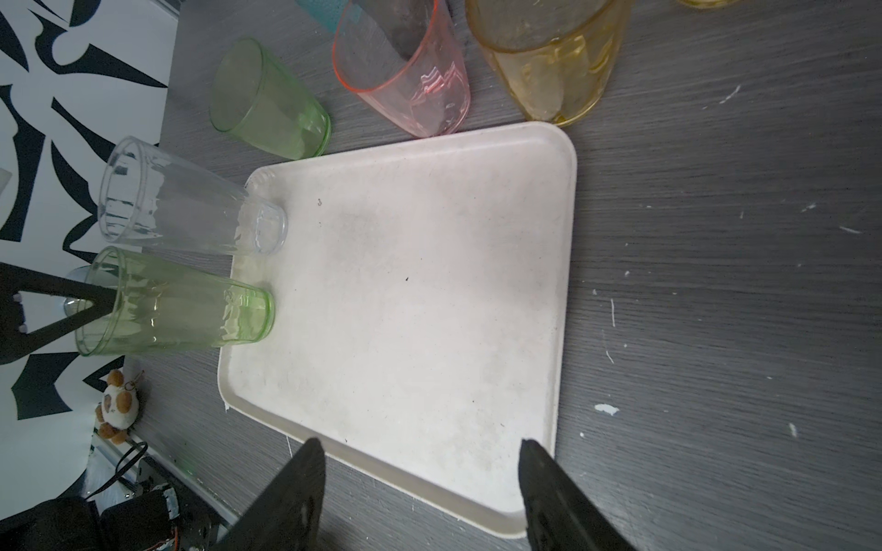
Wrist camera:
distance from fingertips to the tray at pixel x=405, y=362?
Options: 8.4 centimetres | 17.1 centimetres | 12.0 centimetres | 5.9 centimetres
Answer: 17.1 centimetres
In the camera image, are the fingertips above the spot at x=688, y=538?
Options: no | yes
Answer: yes
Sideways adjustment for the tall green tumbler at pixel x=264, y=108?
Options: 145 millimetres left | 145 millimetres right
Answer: 145 millimetres left
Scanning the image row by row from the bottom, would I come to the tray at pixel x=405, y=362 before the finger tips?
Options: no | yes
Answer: no
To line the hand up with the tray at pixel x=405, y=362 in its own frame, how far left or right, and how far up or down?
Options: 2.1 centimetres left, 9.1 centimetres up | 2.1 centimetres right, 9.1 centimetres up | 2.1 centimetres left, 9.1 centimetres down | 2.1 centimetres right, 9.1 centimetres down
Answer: 2.1 centimetres left, 9.1 centimetres down
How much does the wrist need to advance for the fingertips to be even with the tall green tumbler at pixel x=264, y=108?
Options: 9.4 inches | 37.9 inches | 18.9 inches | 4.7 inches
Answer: 9.4 inches
